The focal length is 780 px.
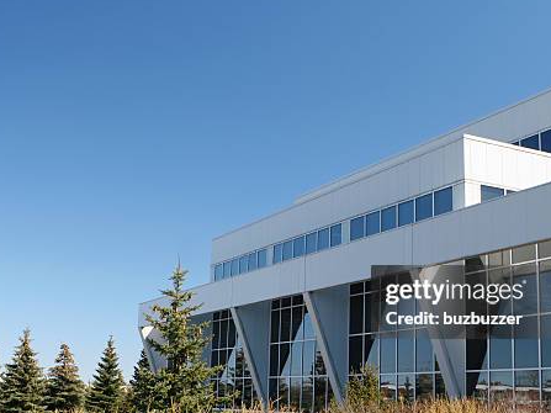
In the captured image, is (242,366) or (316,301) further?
(242,366)

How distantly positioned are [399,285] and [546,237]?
29.4 feet

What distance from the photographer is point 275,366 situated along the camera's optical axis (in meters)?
38.3

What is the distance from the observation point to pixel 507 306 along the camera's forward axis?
23.5 meters

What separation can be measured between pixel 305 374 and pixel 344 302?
4698 millimetres

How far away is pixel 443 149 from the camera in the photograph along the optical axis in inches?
1117

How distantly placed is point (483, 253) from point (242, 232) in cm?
2331

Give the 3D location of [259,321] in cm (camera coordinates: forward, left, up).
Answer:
(3919, 80, -577)

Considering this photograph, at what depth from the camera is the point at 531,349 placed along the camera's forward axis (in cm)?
2256

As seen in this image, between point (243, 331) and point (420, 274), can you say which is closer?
point (420, 274)

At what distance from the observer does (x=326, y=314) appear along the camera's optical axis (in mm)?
32287

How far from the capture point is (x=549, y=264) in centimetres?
2215

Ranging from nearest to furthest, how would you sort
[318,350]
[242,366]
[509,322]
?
[509,322]
[318,350]
[242,366]

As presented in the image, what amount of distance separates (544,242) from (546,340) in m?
2.84

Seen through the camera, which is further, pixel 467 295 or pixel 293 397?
pixel 293 397

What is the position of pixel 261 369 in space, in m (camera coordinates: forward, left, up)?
(39.06, 0.68, -8.17)

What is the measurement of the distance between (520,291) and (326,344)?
10.8m

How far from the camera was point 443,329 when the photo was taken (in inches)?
993

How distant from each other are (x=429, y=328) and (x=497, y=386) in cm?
285

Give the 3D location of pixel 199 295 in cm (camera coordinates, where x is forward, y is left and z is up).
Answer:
(4323, 422, -491)

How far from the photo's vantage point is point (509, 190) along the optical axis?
28008 mm

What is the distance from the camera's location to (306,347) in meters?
35.4

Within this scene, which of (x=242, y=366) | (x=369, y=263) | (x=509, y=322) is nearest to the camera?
(x=509, y=322)
